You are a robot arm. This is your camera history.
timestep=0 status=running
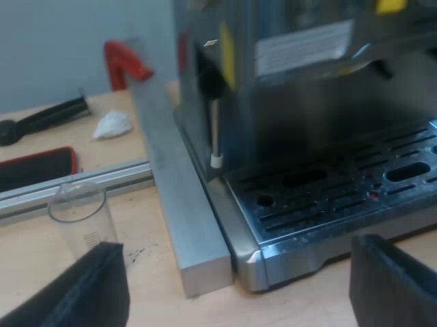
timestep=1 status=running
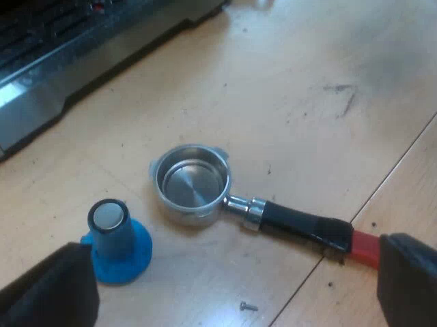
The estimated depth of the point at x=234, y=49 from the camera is 439 millimetres.
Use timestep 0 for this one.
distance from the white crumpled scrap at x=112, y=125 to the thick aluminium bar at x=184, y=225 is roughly 277 millimetres
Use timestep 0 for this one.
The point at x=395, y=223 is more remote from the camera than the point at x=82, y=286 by 339 millimetres.
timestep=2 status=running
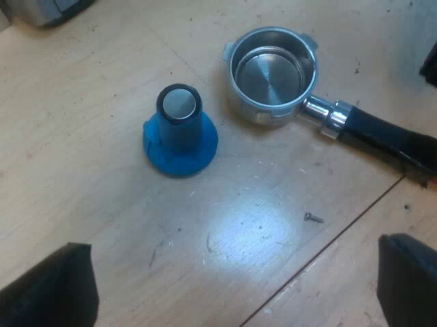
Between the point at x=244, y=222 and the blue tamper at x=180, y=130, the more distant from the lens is the point at x=244, y=222.
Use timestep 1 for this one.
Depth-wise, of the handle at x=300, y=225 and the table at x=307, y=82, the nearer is the handle.
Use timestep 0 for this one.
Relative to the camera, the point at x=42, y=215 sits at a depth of 530 millimetres.
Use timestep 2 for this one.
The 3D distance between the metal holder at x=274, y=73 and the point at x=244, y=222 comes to 107 millimetres.
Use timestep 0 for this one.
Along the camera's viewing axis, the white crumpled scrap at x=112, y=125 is 643 millimetres out.
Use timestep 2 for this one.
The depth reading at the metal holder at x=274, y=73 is 293 millimetres.
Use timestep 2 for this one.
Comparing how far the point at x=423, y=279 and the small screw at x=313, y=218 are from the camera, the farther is the small screw at x=313, y=218.
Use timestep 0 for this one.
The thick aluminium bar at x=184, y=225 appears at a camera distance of 436 millimetres.
